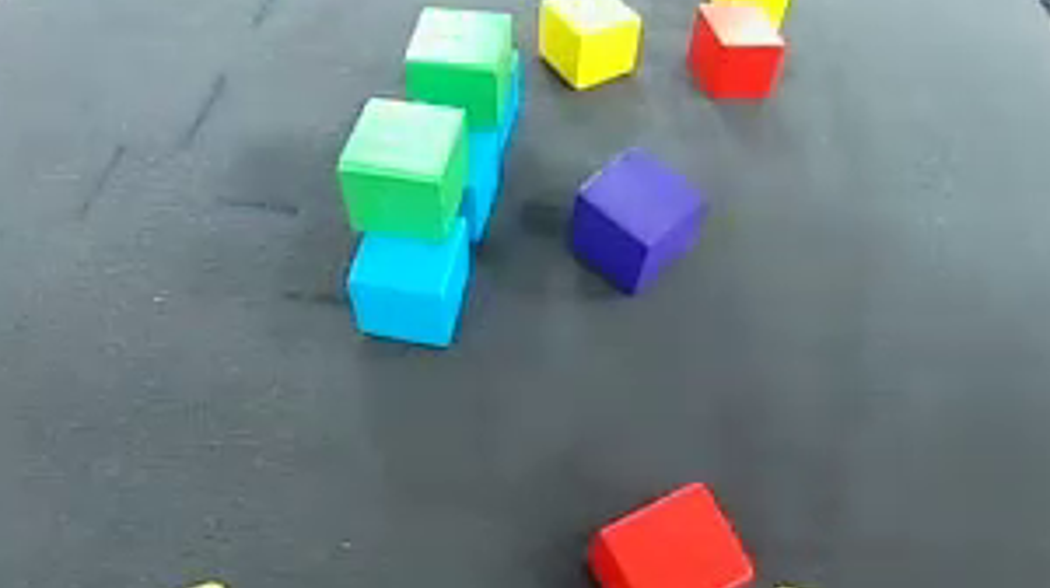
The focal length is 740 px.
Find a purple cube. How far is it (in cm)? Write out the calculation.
Location: (638, 211)
Opposite edges: (587, 265), (678, 173)
Span in pixels = sqrt((678 - 587)^2 + (265 - 173)^2) = 129 px
Physical span: about 4.3 cm
Distance from the camera = focal length * physical span / span in pixels = 740 * 4.3 / 129 = 24.7 cm
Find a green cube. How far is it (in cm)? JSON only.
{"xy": [404, 166], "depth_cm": 19.8}
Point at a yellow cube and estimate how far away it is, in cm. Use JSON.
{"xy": [589, 33], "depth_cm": 27.4}
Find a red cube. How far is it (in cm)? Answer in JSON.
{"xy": [659, 561], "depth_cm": 17.3}
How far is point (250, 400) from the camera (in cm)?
22.7
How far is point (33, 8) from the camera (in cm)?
35.1
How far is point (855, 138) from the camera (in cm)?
28.9
